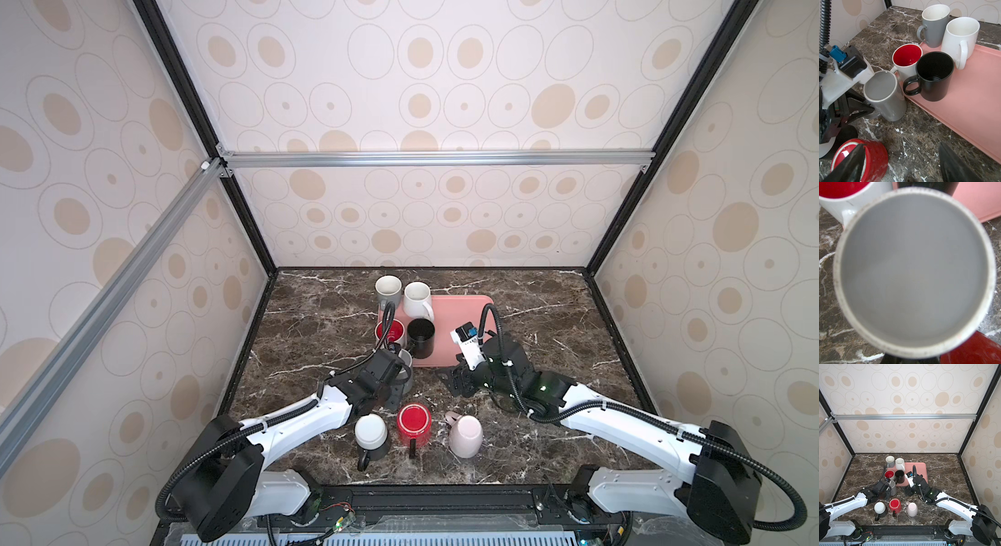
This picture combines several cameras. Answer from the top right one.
Prompt: Checking alignment with the tall grey mug located at column 935, row 25: does the arm go left or right?
Response: right

Prompt: Alignment to the white mug located at column 961, row 37, two components please: lateral and vertical. [cm] Just the number. Positive means right and down.
Response: (15.4, -8.2)

Prompt: How far do I shift left or right to line up with the black mug located at column 935, row 77 (cm)? Just the number. Positive means right.
Response: 10.6

Prompt: From the wrist camera's point of view, how high or low is the tall grey mug located at column 935, row 25 relative to the gripper's aim (cm)? Just the number. Positive means down.
Response: -11.2

Prompt: How far in front of the tool tip does the tall grey mug located at column 935, row 25 sit along the tool axis, ignoring sideways offset (cm)? Just the number.
Response: 28.5

